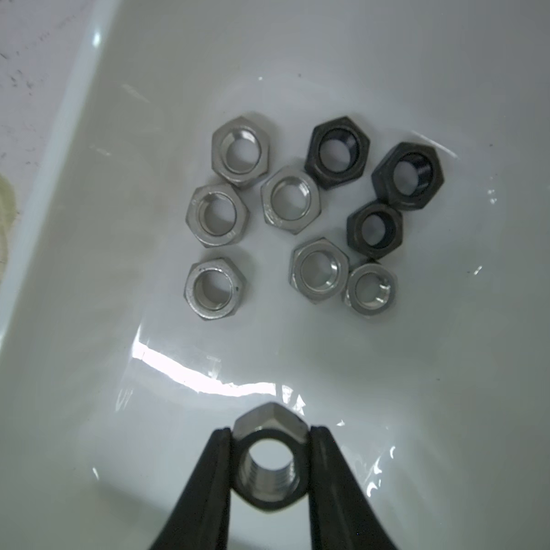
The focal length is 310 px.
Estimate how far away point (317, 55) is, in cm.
13.5
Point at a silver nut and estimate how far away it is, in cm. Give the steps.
Pixel: (239, 129)
Edge pixels: (239, 187), (241, 117)
Apparent size = √((241 − 239)² + (187 − 117)²) = 70 px
True size ≈ 2.8 cm
Distance = focal length × true size ÷ apparent size = 310 × 2.8 ÷ 70 = 12.4 cm
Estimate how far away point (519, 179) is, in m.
0.14
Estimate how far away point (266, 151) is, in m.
0.13
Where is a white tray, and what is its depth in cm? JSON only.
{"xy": [113, 419], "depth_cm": 15.1}
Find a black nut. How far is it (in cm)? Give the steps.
Pixel: (342, 130)
Edge pixels: (309, 147), (366, 160)
Apparent size = √((366 − 309)² + (160 − 147)²) = 58 px
True size ≈ 2.4 cm
Distance = focal length × true size ÷ apparent size = 310 × 2.4 ÷ 58 = 12.8 cm
